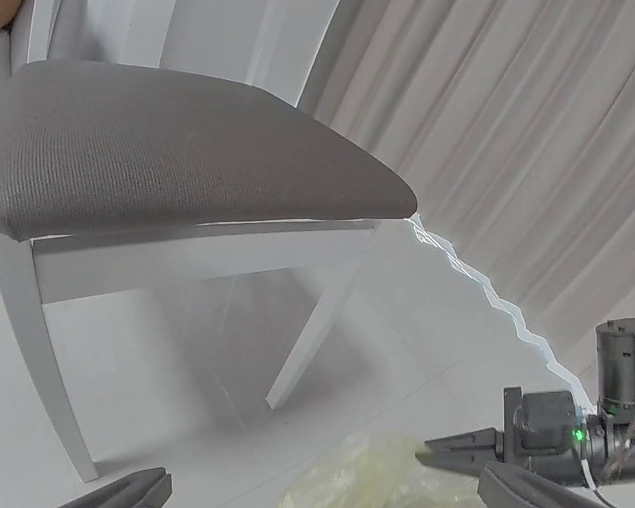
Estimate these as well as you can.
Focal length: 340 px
the point at (537, 279) depth from viewpoint: 124 centimeters.
camera range to the point at (488, 172): 137 centimeters.
measured depth of the point at (279, 335): 72 centimeters.
